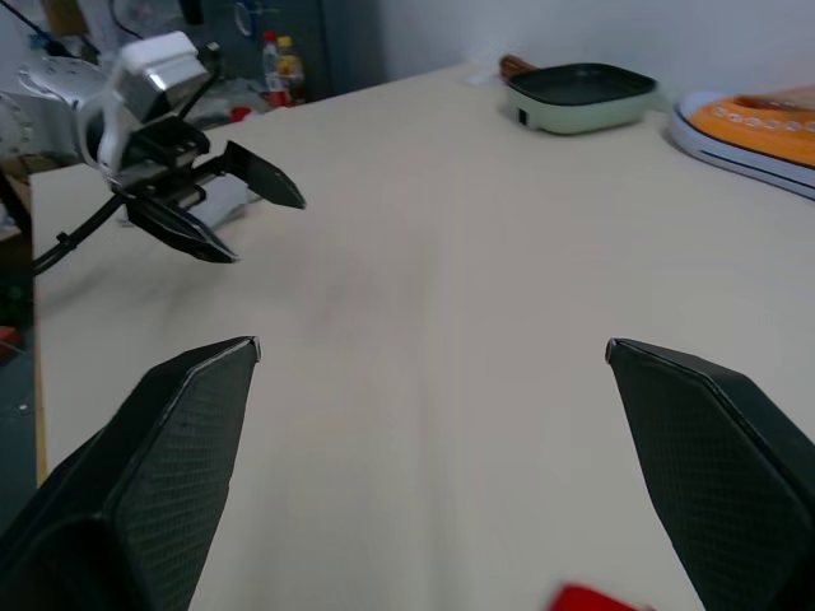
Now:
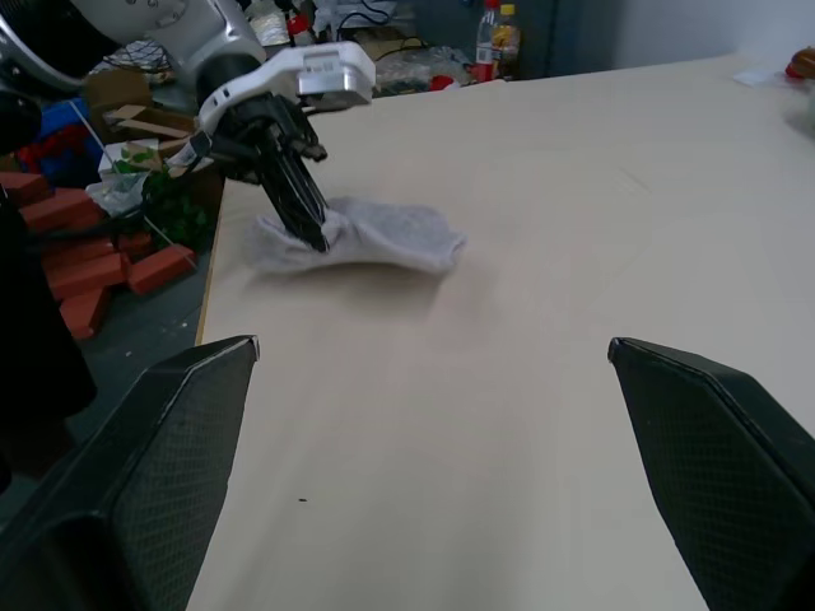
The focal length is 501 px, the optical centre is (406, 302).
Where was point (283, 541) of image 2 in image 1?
hidden
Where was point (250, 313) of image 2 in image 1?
[86, 342]
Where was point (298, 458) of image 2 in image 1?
hidden
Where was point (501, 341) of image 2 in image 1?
[292, 310]
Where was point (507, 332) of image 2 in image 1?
[297, 303]
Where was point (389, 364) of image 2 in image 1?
hidden
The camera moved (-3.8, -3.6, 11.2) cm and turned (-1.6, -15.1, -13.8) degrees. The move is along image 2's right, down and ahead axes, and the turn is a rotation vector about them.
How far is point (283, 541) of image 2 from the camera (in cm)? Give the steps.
Match in image 1: hidden, so can't triangulate
Depth ≈ 21.0 cm
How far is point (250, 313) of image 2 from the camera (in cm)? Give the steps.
Match in image 1: (86, 342)
Lens distortion: small
With the camera's turn undone = (86, 342) rotated by (1.6, 15.1, 13.8) degrees = (249, 270)
Parallax in y = 270 - 313 = -43 px
Pixels from centre = 270 - 302 = -32 px
Depth = (focal length × move down - pixels from centre × move ahead) / parallax = (501 × (-3.6) - (-32) × 11.2) / (-43) = (-1803.6 - (-358.4)) / (-43) = -1445.2 / (-43) = 33.6 cm
